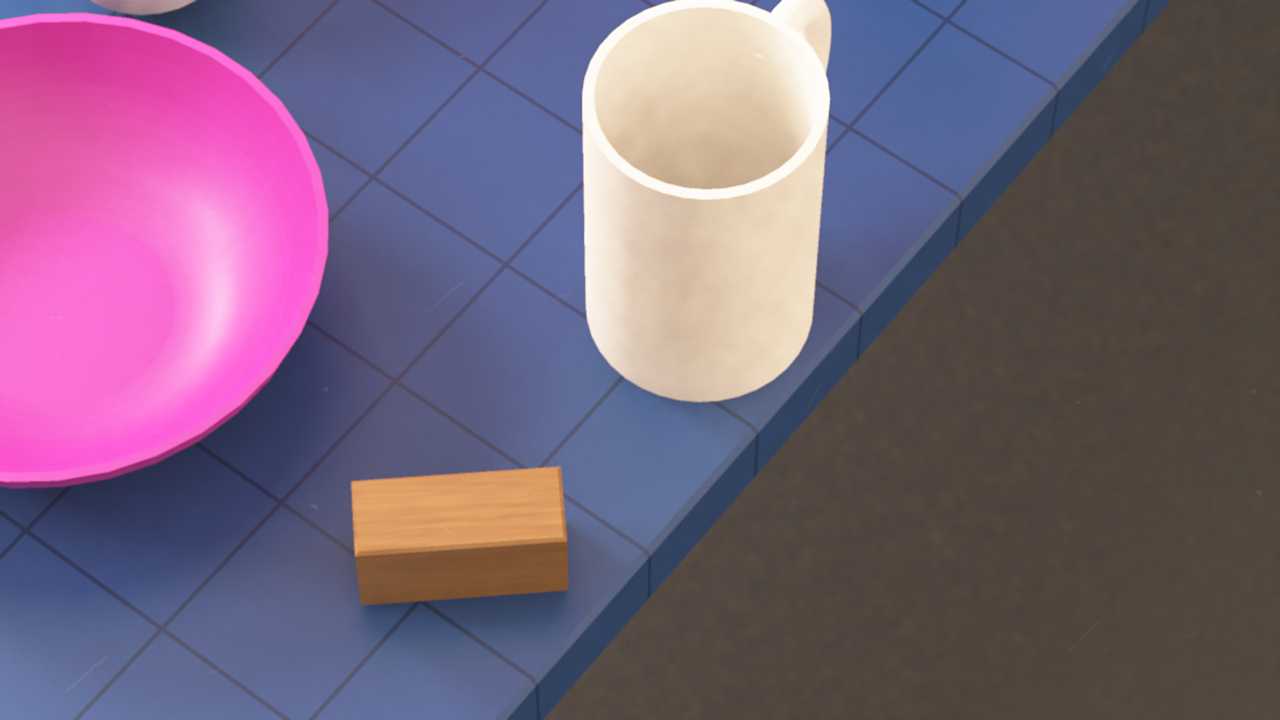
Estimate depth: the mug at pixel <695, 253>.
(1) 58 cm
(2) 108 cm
2
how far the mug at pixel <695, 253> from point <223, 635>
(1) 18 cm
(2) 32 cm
1
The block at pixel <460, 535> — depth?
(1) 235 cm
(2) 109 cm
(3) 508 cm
2
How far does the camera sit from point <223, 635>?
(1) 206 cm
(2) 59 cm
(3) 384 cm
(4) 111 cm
4
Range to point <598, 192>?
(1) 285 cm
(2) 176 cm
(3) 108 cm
3
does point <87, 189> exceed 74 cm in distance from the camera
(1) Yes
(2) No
1
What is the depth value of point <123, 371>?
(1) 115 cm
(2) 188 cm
1
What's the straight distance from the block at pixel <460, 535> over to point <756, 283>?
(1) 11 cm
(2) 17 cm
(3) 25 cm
1
